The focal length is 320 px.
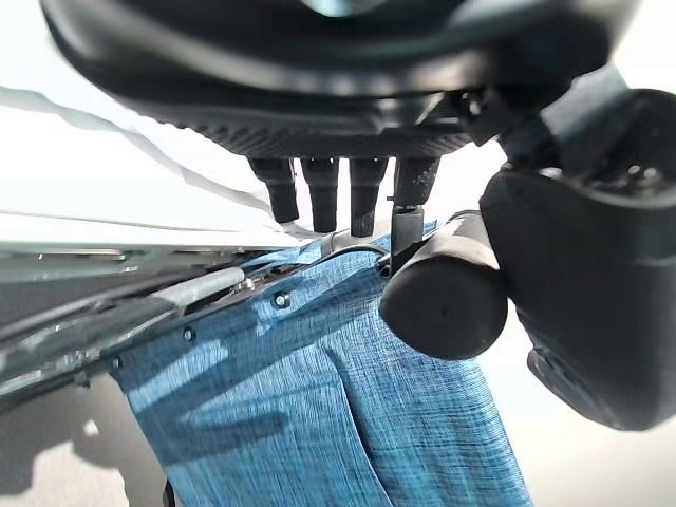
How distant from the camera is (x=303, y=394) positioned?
29.2cm

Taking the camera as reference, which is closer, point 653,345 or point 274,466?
point 653,345

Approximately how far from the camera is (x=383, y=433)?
0.883ft

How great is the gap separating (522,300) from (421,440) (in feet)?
0.735

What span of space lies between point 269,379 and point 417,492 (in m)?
0.160

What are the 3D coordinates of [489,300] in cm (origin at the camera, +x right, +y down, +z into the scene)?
(3.5, 0.9, 8.3)

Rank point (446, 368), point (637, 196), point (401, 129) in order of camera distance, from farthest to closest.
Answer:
1. point (446, 368)
2. point (401, 129)
3. point (637, 196)

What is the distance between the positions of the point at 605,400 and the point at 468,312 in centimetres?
4.1

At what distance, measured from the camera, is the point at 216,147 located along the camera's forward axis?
9.65 inches

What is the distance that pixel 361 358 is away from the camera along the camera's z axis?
0.268 m

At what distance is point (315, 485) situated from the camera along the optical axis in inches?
11.80

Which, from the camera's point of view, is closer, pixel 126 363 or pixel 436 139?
pixel 436 139

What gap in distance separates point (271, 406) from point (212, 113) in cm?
29.8

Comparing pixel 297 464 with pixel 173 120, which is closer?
pixel 173 120

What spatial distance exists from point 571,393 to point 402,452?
207mm

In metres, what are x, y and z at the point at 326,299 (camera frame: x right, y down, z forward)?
(-0.023, 0.029, 0.275)

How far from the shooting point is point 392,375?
0.851 feet

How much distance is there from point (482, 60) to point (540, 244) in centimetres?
3.7

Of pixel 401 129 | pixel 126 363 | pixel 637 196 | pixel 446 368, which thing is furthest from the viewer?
pixel 126 363

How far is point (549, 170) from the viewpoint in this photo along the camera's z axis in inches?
2.42

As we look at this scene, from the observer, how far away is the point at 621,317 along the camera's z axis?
0.205ft

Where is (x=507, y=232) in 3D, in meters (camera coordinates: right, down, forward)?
(0.034, -0.007, 0.071)

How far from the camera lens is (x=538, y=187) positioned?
0.061 metres
